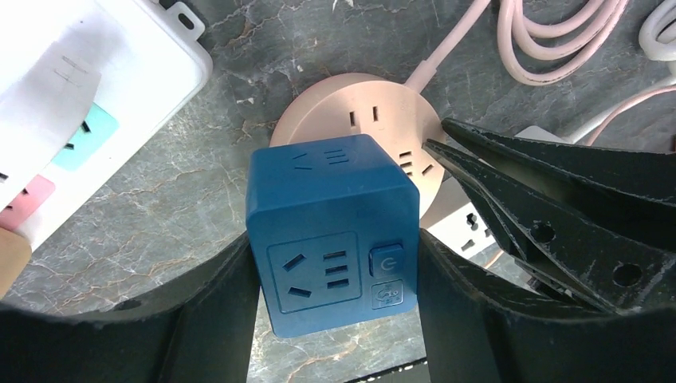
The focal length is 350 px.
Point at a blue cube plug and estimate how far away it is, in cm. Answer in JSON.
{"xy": [334, 197], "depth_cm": 11.0}
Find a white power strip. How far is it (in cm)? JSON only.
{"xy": [130, 37], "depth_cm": 13.2}
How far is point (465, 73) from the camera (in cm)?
21.2
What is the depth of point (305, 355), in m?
0.304
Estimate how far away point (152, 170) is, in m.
0.190
